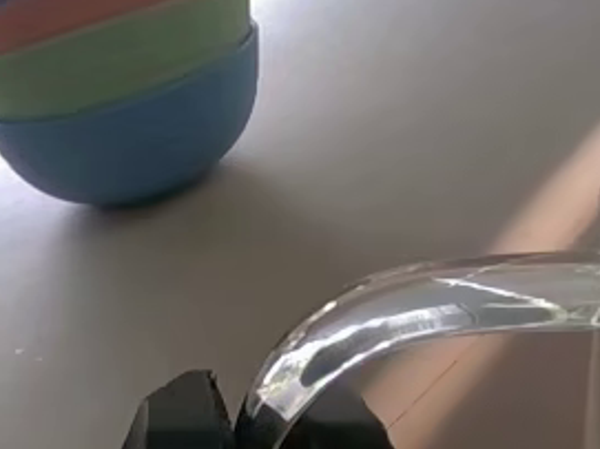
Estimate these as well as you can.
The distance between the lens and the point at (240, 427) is 8.4 cm.
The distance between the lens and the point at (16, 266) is 35.9 cm.
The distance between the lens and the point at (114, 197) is 37.5 cm.
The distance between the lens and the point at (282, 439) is 7.8 cm.
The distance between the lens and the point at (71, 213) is 39.6 cm.
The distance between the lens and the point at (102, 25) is 33.0 cm.
